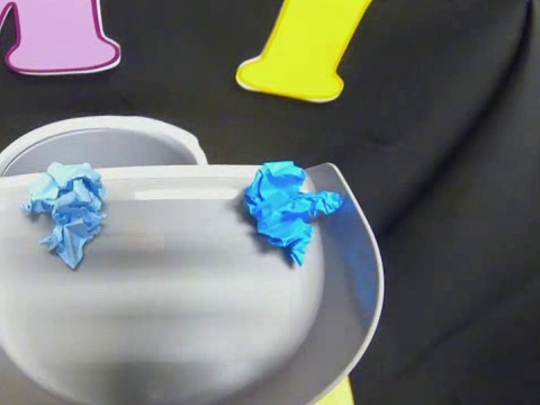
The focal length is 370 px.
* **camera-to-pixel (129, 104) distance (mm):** 470
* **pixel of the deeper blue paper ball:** (287, 207)
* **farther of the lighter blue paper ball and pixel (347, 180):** pixel (347, 180)
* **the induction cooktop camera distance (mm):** can't see any induction cooktop
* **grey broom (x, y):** no grey broom visible
